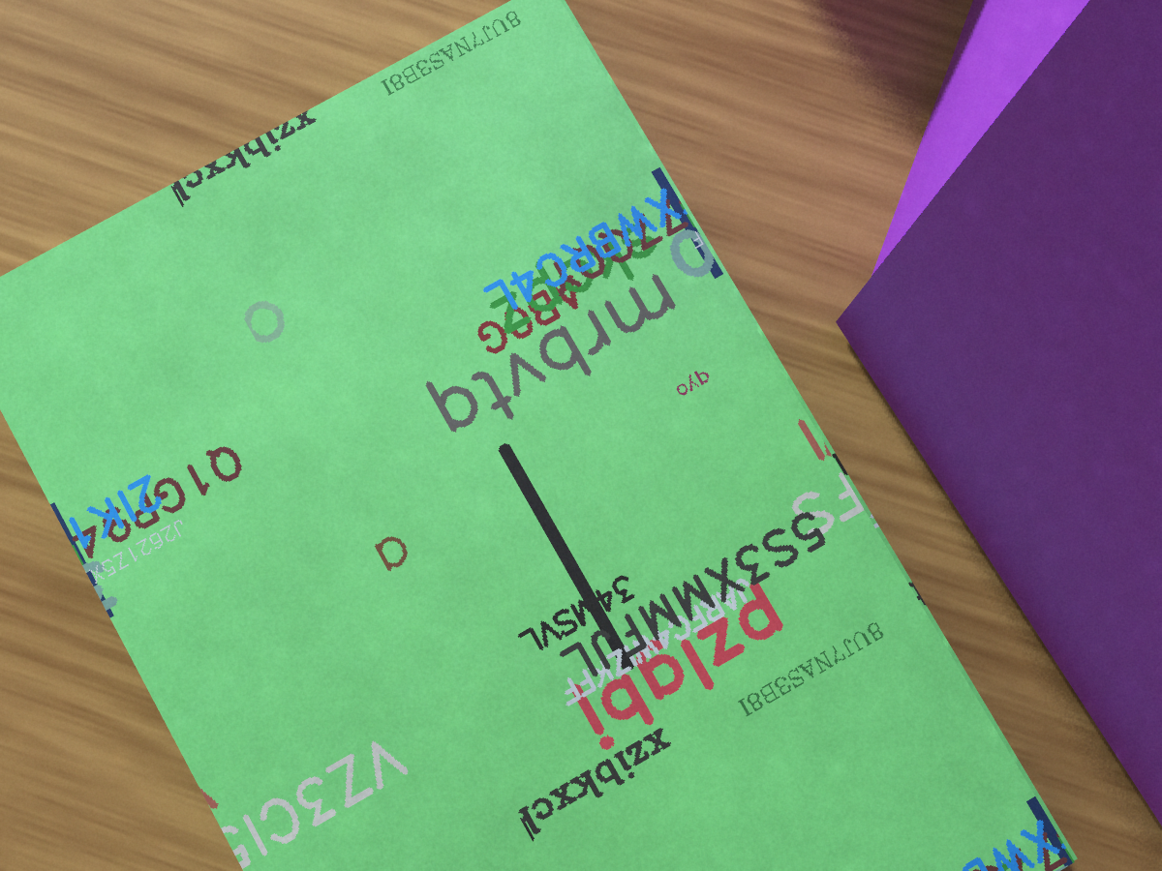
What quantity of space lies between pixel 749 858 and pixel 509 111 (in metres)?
0.150

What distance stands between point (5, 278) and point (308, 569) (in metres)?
0.083

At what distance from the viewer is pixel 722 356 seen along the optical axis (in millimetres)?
301

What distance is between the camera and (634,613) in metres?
0.294

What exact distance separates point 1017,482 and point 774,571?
5.3cm

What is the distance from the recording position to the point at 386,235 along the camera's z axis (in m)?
0.304

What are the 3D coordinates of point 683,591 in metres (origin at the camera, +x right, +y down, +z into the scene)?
(0.019, 0.030, 0.295)

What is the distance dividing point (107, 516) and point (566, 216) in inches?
4.15

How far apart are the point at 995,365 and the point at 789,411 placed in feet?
0.212

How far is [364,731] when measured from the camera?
0.291m

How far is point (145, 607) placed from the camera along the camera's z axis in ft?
0.966

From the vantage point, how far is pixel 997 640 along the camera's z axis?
30.5 cm

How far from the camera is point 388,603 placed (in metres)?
0.295

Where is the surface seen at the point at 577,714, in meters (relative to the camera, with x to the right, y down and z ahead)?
(-0.001, 0.052, 0.292)

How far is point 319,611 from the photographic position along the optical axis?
29.4 cm

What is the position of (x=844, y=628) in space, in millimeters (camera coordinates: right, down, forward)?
(50, 36, 294)

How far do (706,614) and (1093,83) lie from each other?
151mm

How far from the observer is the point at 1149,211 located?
0.169 metres
